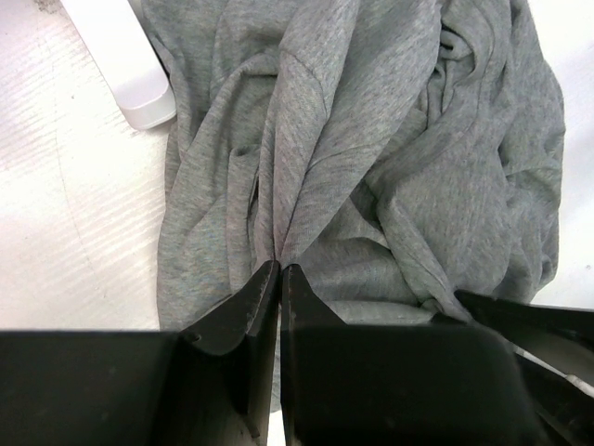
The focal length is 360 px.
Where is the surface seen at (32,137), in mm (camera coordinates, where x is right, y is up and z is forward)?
(-142, 50, 195)

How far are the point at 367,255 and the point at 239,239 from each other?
0.068 m

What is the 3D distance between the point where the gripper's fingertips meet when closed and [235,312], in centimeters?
5.8

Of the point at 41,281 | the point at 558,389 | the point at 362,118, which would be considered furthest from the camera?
the point at 41,281

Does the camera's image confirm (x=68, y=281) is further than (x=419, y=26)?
Yes

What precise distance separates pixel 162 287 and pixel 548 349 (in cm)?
20.0

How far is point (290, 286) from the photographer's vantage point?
0.364 ft

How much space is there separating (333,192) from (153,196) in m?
0.119

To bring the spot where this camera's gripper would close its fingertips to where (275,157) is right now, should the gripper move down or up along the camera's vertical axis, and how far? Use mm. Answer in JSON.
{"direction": "up", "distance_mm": 47}

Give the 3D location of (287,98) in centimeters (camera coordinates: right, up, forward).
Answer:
(-0.3, 5.3, 14.8)

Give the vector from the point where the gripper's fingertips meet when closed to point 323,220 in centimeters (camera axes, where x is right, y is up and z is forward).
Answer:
(1.8, 2.0, 0.2)

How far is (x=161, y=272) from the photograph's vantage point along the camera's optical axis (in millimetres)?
215

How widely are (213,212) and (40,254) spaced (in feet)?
0.351

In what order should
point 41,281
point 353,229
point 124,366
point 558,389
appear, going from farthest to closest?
point 41,281, point 353,229, point 558,389, point 124,366

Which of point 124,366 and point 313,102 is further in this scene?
point 313,102

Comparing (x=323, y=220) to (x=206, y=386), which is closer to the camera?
(x=206, y=386)

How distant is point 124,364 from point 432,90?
8.48 inches

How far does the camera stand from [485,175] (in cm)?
18.9

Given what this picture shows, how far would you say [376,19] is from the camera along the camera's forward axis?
0.184 meters

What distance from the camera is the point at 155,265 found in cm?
22.6

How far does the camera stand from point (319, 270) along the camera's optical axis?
0.574 feet

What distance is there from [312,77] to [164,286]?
14.7 cm

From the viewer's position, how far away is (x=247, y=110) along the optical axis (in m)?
0.202

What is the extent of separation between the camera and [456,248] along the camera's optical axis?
18.5cm

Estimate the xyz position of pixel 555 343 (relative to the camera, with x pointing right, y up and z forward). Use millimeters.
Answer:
(107, -47, 146)

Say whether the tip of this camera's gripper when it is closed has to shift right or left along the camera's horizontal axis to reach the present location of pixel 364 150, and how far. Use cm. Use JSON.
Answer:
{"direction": "right", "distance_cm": 3.7}

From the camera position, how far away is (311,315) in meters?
0.090
